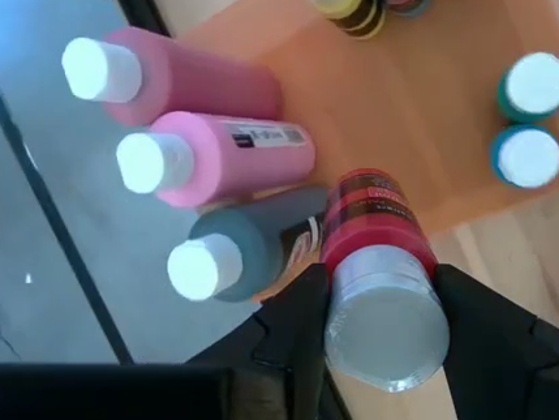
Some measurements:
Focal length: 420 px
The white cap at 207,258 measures 3.4 cm across.
